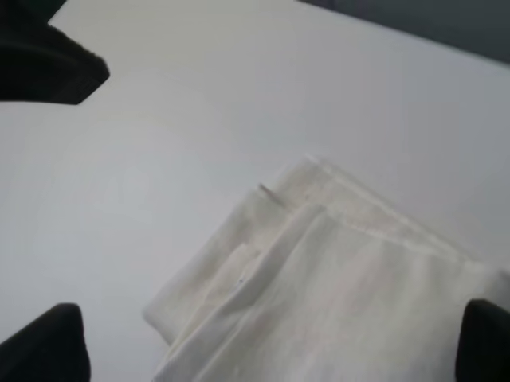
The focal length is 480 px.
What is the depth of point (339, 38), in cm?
45.0
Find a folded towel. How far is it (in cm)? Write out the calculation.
Position in the image: (343, 295)
Endpoints: (182, 269), (496, 269)
Size in pixels = 496 − 182 = 314 px
Physical size ≈ 22.8 cm
Distance from the camera = focal length × physical size ÷ size in pixels = 480 × 22.8 ÷ 314 = 34.9 cm
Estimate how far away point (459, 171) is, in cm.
36.0
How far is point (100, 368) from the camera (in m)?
0.39
